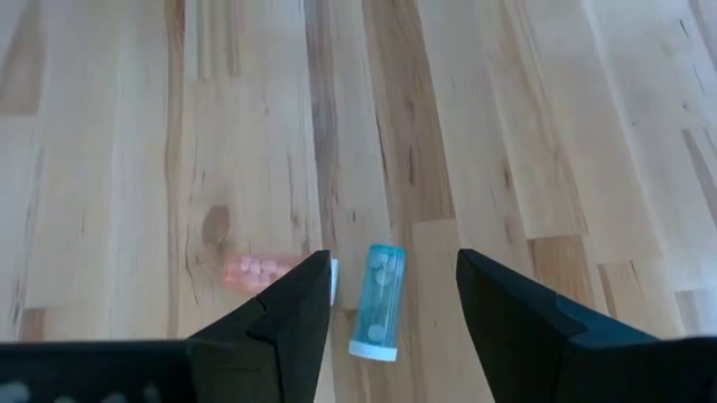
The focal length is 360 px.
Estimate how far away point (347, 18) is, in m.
0.272
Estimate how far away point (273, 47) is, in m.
0.262
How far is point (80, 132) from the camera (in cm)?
23.7
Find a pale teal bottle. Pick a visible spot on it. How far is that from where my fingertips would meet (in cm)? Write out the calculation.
Where the fingertips would meet: at (401, 262), depth ≈ 10.9 cm
Pale teal bottle: at (374, 339), depth ≈ 19.7 cm
Forward = object depth - fingertip depth = 19.7 - 10.9 = 8.8 cm
Right of the fingertips ≈ -0.6 cm
Down from the fingertips ≈ 5.7 cm
Total distance = √(forward² + right² + down²) = √(8.8² + (-0.6)² + 5.7²) = 10.5 cm
